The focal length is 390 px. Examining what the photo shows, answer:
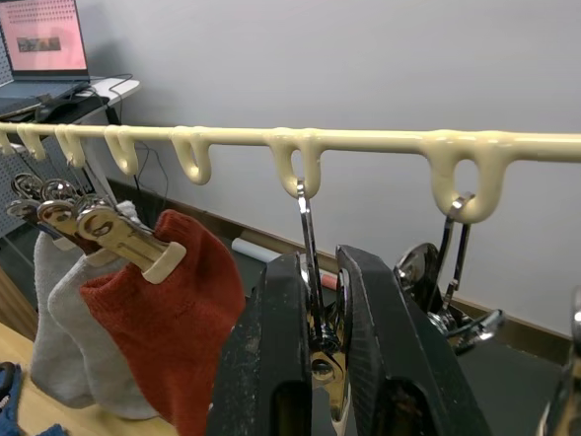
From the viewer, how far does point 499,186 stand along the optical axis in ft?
0.286

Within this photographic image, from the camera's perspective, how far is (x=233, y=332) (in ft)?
0.231

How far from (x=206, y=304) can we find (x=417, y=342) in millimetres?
176

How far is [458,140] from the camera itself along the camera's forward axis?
0.086m

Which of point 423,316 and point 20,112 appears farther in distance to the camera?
point 20,112

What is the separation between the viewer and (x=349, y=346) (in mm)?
84

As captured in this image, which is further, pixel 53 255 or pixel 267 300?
pixel 53 255

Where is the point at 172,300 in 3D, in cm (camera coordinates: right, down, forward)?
(-6.5, 4.5, 20.8)

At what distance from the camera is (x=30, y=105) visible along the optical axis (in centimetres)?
99.7

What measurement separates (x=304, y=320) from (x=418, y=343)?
0.065 feet

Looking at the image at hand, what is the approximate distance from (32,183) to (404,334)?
181 millimetres

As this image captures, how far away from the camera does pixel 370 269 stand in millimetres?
83

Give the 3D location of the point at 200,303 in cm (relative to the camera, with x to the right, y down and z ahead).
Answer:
(-5.2, 4.9, 22.0)

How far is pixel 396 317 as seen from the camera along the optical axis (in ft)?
0.228

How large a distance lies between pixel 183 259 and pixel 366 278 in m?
0.149

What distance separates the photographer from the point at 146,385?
24.1cm

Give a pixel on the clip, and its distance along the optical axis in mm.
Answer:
(322, 355), 91 mm

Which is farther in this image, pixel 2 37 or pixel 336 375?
pixel 2 37
